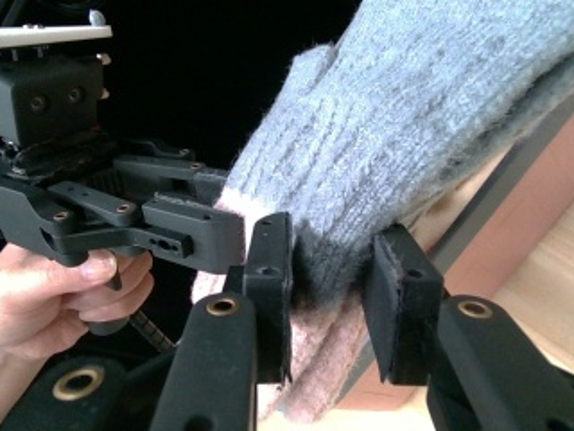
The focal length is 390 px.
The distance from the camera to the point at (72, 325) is 0.221 m.
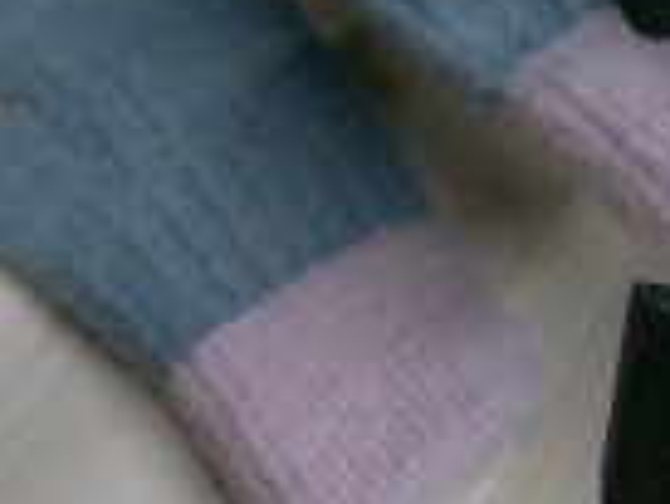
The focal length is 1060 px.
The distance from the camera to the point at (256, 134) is 0.241 m.
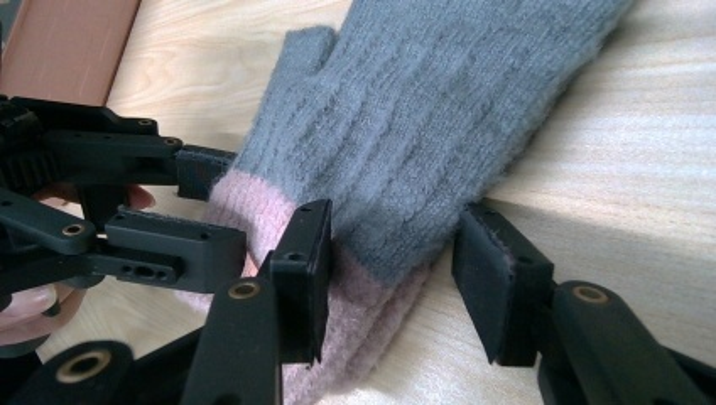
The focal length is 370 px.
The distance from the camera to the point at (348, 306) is 0.109 m.
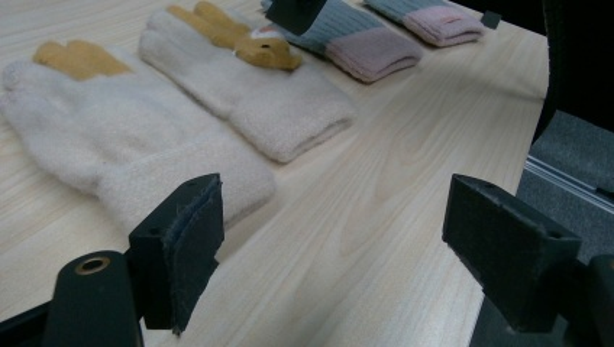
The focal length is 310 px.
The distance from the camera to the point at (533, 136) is 0.242 m.
